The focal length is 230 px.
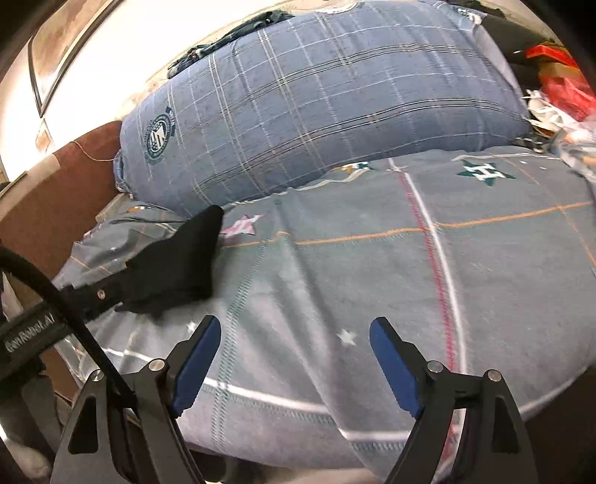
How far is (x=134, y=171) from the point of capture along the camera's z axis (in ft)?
1.91

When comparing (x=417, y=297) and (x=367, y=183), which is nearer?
(x=417, y=297)

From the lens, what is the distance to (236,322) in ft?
0.80

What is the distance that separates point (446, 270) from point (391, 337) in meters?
0.14

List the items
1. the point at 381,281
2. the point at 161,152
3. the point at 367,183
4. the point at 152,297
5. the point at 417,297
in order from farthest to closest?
the point at 161,152 > the point at 367,183 > the point at 152,297 > the point at 381,281 > the point at 417,297

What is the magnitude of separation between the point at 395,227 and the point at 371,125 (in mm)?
303

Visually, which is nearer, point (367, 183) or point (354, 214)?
point (354, 214)

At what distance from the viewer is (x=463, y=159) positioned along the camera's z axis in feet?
1.00

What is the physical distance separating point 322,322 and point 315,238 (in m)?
0.12

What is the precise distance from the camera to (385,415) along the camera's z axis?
133 mm

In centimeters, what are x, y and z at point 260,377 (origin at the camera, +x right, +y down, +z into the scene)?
(-3.2, 11.4, 19.3)

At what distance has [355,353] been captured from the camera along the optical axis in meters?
0.17

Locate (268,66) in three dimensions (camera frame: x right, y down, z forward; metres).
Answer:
(-0.061, -0.449, 0.400)

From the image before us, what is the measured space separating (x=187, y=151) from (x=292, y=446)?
0.65 metres

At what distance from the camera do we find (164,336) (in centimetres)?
27.2

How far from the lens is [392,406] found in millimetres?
136

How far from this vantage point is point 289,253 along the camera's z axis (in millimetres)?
282

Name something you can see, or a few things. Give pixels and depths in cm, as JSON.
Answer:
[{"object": "pants", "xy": [178, 260], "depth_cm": 28.9}]
